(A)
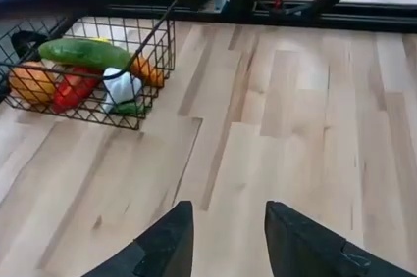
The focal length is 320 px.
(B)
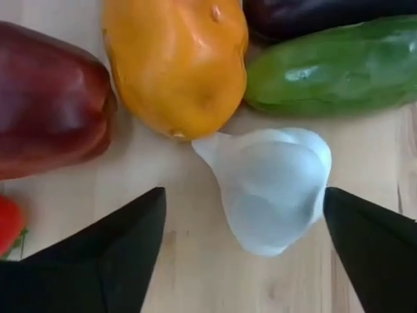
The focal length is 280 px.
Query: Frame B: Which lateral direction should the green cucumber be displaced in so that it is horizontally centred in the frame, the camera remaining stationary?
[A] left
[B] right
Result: [A]
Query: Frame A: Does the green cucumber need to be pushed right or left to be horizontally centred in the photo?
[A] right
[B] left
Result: [A]
